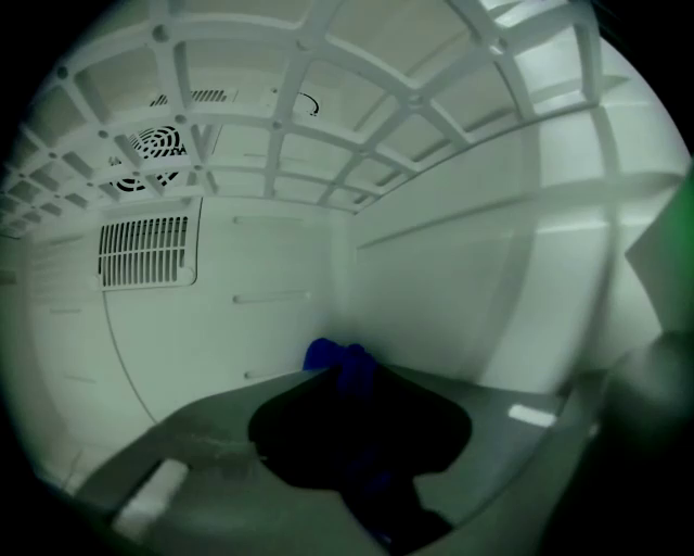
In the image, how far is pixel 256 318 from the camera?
0.110 meters

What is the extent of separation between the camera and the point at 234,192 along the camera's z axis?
9.8 centimetres

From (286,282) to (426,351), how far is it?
10.5cm

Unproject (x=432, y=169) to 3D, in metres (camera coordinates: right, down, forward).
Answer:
(0.039, -0.056, 0.067)

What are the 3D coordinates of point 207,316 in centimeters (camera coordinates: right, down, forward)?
(-10.3, 2.4, 9.3)

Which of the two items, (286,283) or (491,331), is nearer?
(491,331)

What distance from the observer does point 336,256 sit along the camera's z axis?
140 mm

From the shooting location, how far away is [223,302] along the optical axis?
0.099 m

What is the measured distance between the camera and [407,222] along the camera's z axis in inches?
3.34

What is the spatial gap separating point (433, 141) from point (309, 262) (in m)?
0.115

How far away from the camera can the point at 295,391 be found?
64 mm

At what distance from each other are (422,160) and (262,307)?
14.0cm

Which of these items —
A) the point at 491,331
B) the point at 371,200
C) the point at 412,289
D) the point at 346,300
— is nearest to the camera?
the point at 491,331

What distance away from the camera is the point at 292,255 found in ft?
0.405

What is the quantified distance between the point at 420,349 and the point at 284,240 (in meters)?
0.120

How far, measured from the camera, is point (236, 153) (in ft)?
0.306
